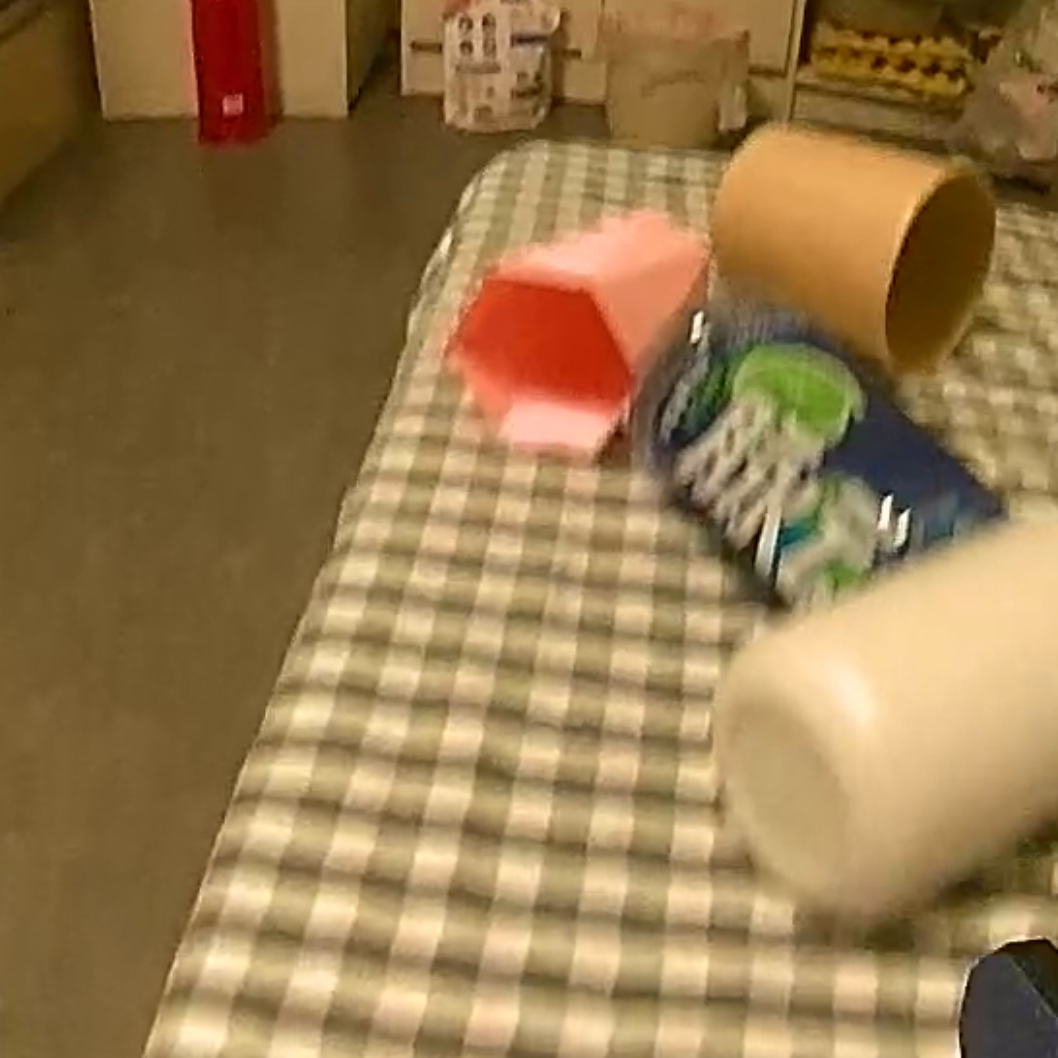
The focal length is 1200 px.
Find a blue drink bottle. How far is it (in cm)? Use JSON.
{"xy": [797, 466], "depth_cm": 29.8}
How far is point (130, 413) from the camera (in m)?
1.294
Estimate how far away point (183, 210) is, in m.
1.696
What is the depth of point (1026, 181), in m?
1.828
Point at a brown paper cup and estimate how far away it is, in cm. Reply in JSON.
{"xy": [855, 243], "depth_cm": 39.9}
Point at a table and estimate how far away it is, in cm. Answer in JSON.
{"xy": [516, 1027], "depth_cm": 24.3}
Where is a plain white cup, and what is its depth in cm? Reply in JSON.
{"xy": [942, 717], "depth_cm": 23.1}
